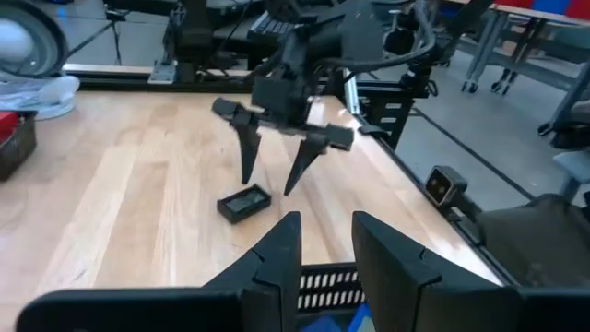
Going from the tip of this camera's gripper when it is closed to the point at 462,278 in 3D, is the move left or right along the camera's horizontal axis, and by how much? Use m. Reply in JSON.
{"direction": "right", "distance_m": 0.023}

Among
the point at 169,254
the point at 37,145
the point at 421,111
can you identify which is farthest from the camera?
the point at 421,111

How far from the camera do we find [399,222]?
39.1 cm

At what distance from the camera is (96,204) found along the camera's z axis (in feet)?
1.179

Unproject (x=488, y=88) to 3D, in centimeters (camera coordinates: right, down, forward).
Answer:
(256.4, -109.4, 398.0)

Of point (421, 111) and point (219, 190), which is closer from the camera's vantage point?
point (219, 190)

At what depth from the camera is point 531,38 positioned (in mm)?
3313

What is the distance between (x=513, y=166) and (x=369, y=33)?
2522 mm

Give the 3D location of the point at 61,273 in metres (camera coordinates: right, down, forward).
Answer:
(-0.223, 0.098, 0.279)

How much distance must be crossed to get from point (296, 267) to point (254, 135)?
1.062 feet

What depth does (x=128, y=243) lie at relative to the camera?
316mm

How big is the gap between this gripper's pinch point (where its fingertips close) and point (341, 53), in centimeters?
25.1

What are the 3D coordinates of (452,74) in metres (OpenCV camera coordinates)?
(2.249, -1.384, 4.311)

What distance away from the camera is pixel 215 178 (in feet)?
1.401

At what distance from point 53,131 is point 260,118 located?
366 millimetres

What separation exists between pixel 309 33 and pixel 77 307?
0.346 metres

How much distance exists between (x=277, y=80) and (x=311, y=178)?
0.183m

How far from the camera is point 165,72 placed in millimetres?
701

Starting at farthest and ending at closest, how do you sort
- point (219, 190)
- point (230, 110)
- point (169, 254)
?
1. point (219, 190)
2. point (230, 110)
3. point (169, 254)

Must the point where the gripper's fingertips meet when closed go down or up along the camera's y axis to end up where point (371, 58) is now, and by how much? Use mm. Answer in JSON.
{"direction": "up", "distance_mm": 136}

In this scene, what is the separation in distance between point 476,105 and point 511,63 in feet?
2.500

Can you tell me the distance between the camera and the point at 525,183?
6.891 feet

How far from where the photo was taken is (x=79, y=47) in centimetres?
329.5

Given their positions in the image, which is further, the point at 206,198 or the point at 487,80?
the point at 487,80

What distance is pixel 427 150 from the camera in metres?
2.341

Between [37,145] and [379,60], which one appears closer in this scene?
[379,60]

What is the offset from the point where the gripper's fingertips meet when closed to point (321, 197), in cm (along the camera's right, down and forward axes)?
(2.3, 2.0, 30.7)
